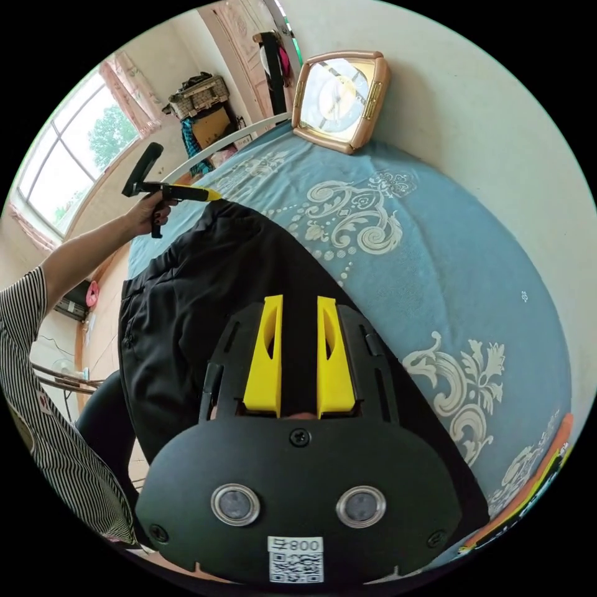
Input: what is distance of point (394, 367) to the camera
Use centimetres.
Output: Roughly 17.1 centimetres.
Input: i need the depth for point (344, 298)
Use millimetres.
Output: Roughly 207 millimetres.
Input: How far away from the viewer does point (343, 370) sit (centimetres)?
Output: Roughly 7.1 centimetres from the viewpoint.
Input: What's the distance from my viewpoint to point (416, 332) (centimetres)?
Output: It's 18.6 centimetres away.
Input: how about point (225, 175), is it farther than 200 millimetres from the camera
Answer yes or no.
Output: Yes
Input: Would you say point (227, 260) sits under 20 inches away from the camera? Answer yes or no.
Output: Yes
